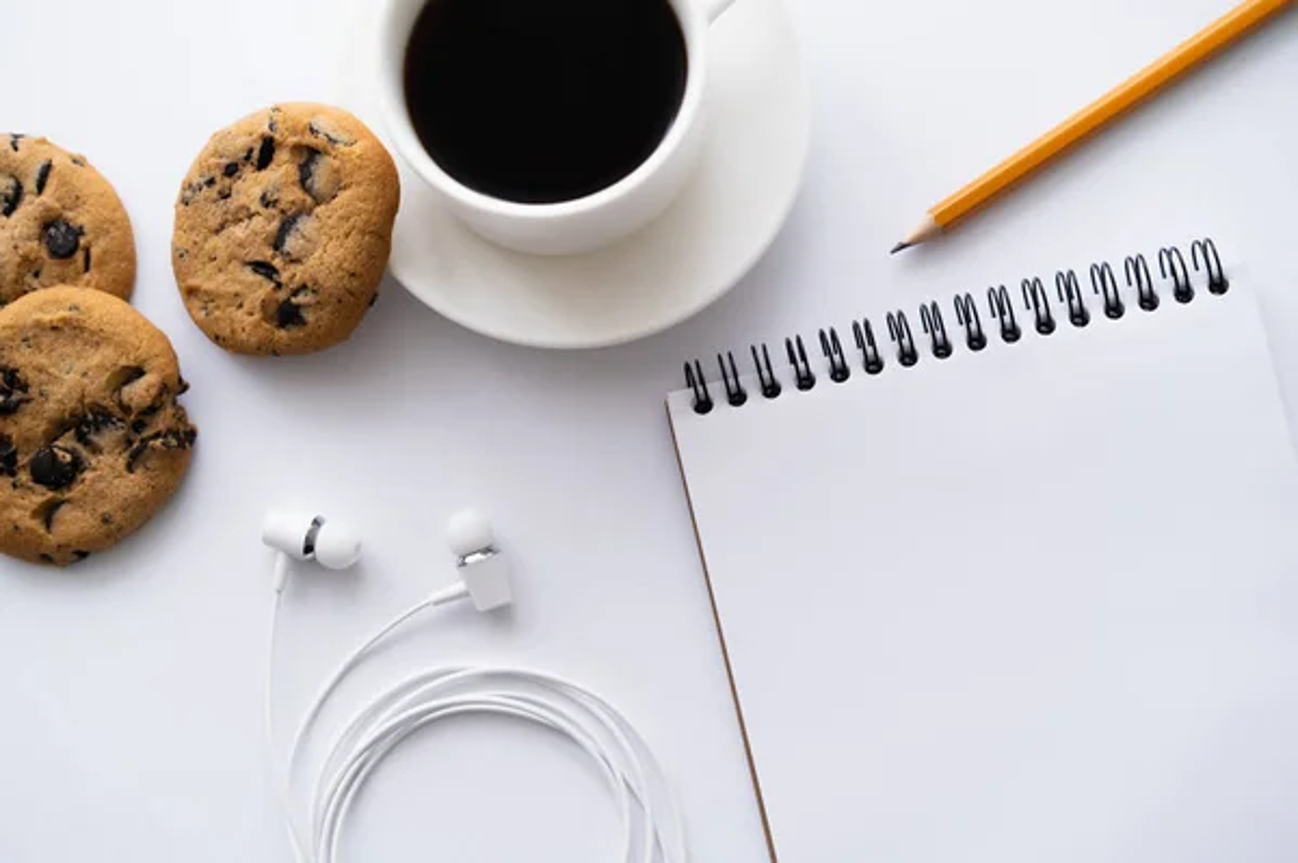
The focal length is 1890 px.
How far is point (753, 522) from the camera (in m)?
0.45
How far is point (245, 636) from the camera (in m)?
0.46
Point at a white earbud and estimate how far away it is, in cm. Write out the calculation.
Position in the image: (308, 541)
Edges: (262, 537), (360, 548)
Apparent size = sqrt((360 - 262)**2 + (548 - 537)**2) = 99 px
Real size ~ 2.3 cm
Depth = focal length * real size / apparent size = 1890 * 2.3 / 99 = 43.9 cm
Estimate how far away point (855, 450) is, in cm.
45.4
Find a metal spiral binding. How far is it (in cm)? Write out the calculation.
Position in the image: (968, 321)
Edges: (691, 390), (1219, 264)
Apparent size = sqrt((1219 - 691)**2 + (390 - 264)**2) = 543 px
Real size ~ 13.1 cm
Depth = focal length * real size / apparent size = 1890 * 13.1 / 543 = 45.6 cm
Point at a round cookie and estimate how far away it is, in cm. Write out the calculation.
Position in the image: (284, 230)
Edges: (234, 351), (334, 109)
Apparent size = sqrt((334 - 234)**2 + (351 - 109)**2) = 262 px
Real size ~ 6.1 cm
Depth = focal length * real size / apparent size = 1890 * 6.1 / 262 = 44.0 cm
